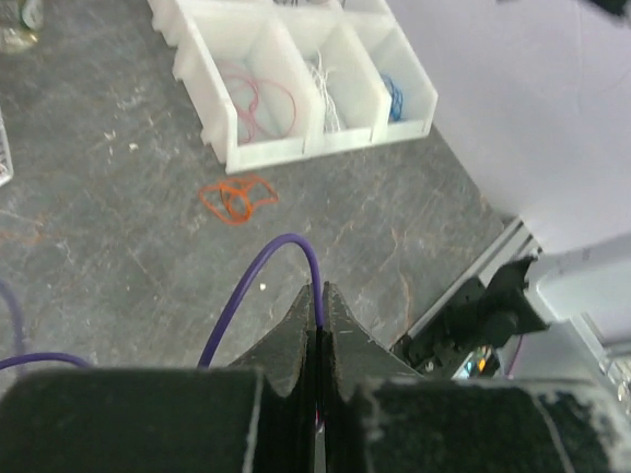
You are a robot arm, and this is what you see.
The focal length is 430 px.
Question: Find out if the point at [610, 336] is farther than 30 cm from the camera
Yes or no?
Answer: Yes

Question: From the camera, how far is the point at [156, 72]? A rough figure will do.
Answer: 20 in

